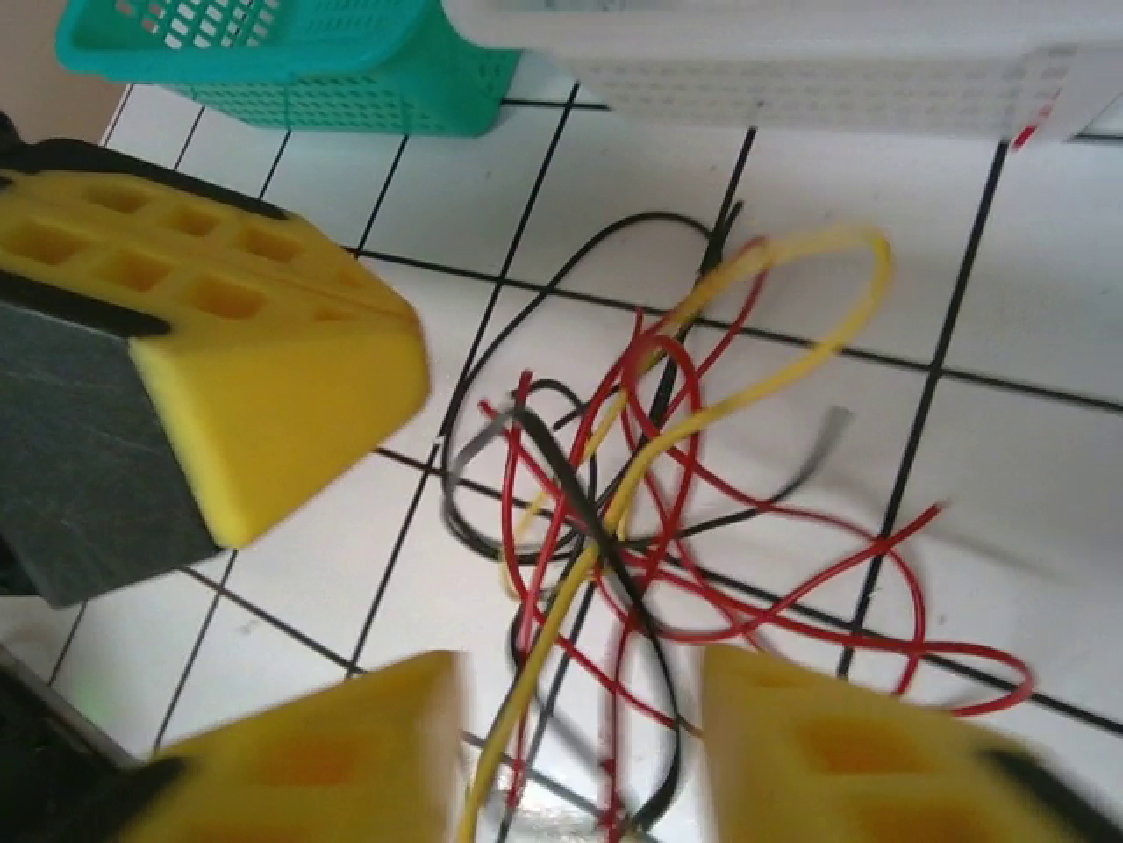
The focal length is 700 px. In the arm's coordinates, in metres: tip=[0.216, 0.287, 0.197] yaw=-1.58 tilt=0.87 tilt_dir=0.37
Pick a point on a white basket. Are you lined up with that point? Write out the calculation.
White basket: at (688, 44)
Where the gripper would land if lowered vertically: (776, 670)
Gap right in the image ≈ 0.009 m (measured in the arm's xy plane; from this camera angle, the point appears left of the landing spot)
Gap up in the image ≈ 0.183 m
Image right, in the arm's axes = (cos(yaw), sin(yaw)) = (cos(-1.58), sin(-1.58)) = (-0.009, -1.000)
Image up, in the arm's axes = (-sin(yaw), cos(yaw)) = (1.000, -0.009)
Move = gap right × image right + gap up × image up = 0.009 × (-0.009, -1.000) + 0.183 × (1.000, -0.009) = (0.183, -0.011) m
Target = tip + move = (0.216, 0.287) + (0.183, -0.011) = (0.399, 0.276) m
Distance to move = √(0.183² + (-0.011)²) = 0.183 m
Lined up (within 0.02 m)? 0.183 ≥ 0.02, so no
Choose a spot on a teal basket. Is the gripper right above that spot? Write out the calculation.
Teal basket: at (348, 65)
Where the gripper would land if lowered vertically: (776, 670)
Gap right in the image ≈ -0.125 m
Gap up in the image ≈ 0.231 m
Image right, in the arm's axes = (cos(yaw), sin(yaw)) = (cos(-1.58), sin(-1.58)) = (-0.009, -1.000)
Image up, in the arm's axes = (-sin(yaw), cos(yaw)) = (1.000, -0.009)
Move = gap right × image right + gap up × image up = -0.125 × (-0.009, -1.000) + 0.231 × (1.000, -0.009) = (0.232, 0.123) m
Target = tip + move = (0.216, 0.287) + (0.232, 0.123) = (0.448, 0.410) m
Distance to move = √(0.232² + 0.123²) = 0.263 m
Lined up (within 0.02 m)? 0.263 ≥ 0.02, so no
